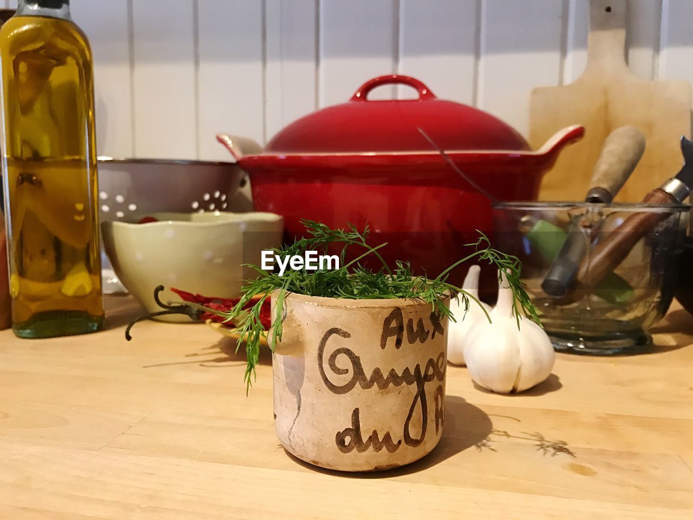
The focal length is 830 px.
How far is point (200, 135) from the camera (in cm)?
92.9
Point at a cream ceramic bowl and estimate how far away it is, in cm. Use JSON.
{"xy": [190, 253], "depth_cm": 69.3}
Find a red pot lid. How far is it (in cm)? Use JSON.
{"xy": [396, 126], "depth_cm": 70.0}
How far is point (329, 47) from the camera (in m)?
0.886
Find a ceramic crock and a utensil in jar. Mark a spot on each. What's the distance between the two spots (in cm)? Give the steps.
Ceramic crock: at (398, 172), depth ~ 68.0 cm
Utensil in jar: at (598, 193), depth ~ 65.4 cm
Offset in the image plane ~ 15.7 cm
Depth offset = 68.0 - 65.4 = 2.6 cm
Total distance = sqrt(offset in the image plane**2 + depth offset**2) = sqrt(15.7**2 + 2.6**2) = 15.9 cm
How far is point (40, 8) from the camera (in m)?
0.654
